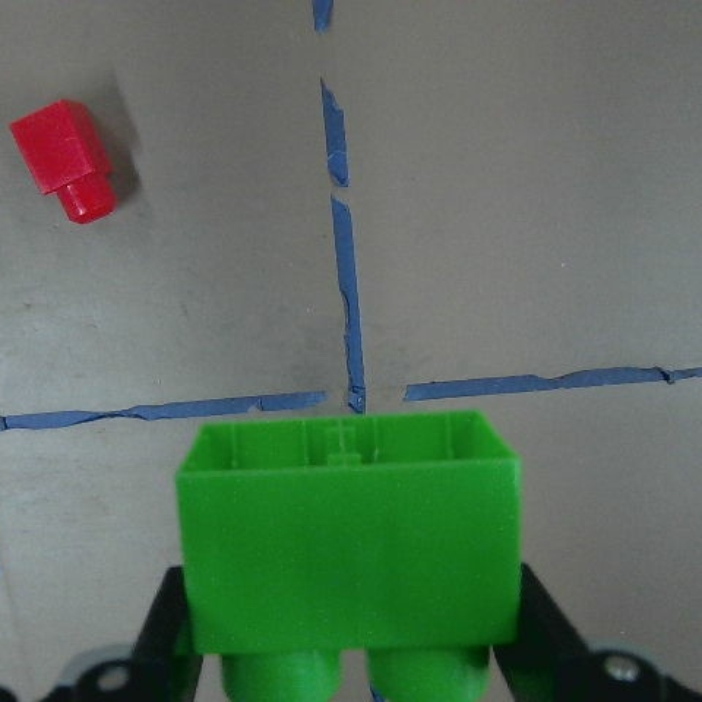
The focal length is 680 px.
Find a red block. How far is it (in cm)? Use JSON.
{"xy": [60, 145], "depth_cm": 33.0}
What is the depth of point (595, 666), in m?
0.109
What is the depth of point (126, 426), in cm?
40.3
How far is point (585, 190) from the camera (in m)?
0.357
